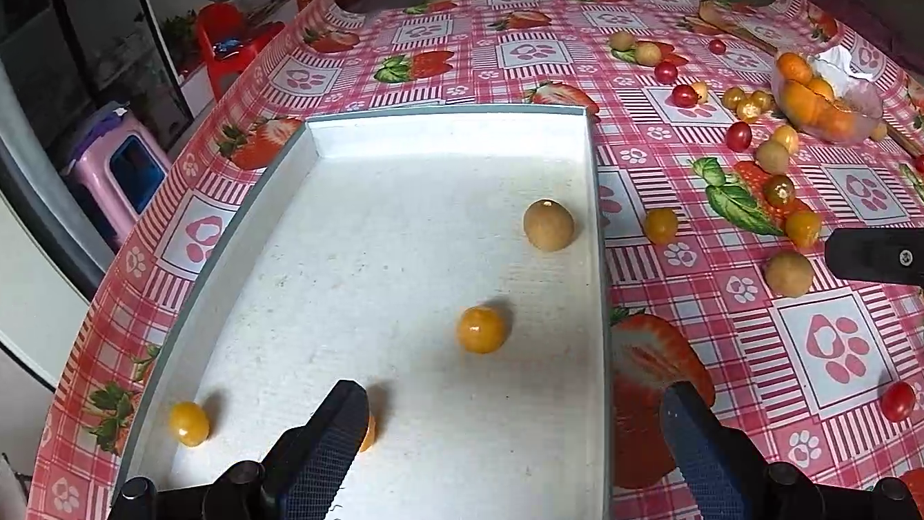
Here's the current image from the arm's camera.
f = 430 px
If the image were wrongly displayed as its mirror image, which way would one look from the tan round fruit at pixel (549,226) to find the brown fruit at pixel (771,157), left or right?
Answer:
left
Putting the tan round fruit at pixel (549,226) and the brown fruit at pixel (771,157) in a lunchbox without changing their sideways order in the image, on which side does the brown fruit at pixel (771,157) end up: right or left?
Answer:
right
